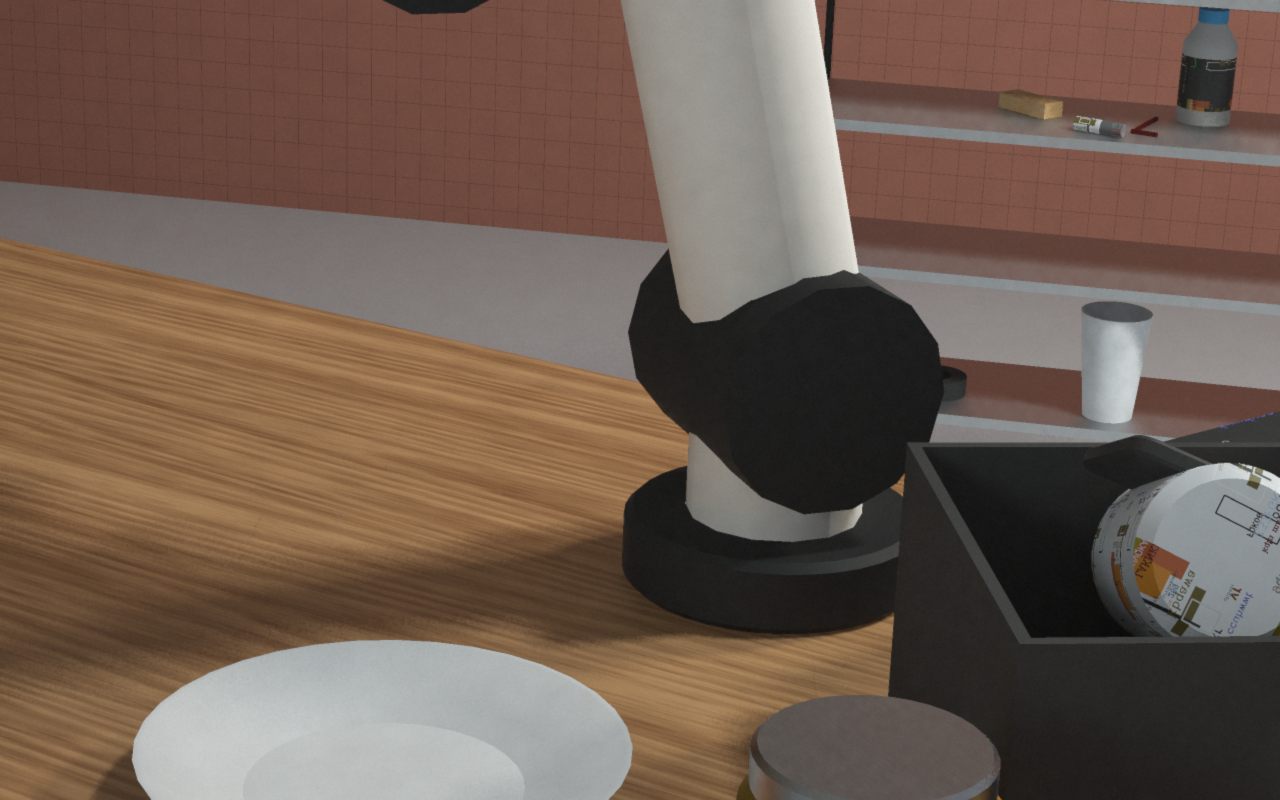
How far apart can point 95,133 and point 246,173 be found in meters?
0.28

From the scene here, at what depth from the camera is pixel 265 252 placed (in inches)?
167.06

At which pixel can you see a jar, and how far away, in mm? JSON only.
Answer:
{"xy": [1193, 554], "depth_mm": 986}

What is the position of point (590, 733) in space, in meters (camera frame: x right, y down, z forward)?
(-0.020, 0.134, 1.060)

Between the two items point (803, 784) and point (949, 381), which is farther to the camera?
point (949, 381)

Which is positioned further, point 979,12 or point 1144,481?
point 979,12

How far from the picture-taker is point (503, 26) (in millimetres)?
4322

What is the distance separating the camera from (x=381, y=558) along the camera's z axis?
49.87 inches

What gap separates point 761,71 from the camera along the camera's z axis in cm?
113.0

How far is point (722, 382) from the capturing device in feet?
3.81

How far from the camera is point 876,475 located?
1.20 meters

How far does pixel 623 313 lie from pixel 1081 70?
0.83 metres

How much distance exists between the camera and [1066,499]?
1.11 m

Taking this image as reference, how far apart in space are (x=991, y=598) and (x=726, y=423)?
0.24 meters

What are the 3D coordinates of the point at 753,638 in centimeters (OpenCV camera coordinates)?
(5.1, 10.8, 119.5)

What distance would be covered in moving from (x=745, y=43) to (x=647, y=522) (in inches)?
9.36

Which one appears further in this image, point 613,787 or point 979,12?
point 979,12

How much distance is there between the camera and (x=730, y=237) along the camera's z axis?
1.16 meters
